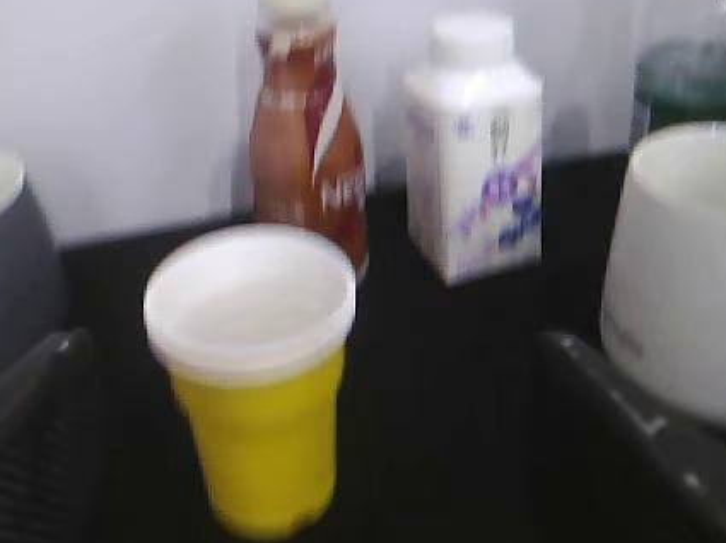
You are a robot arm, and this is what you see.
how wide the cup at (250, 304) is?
5.4cm.
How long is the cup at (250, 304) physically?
10.4cm.
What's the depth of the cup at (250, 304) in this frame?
29.2cm.
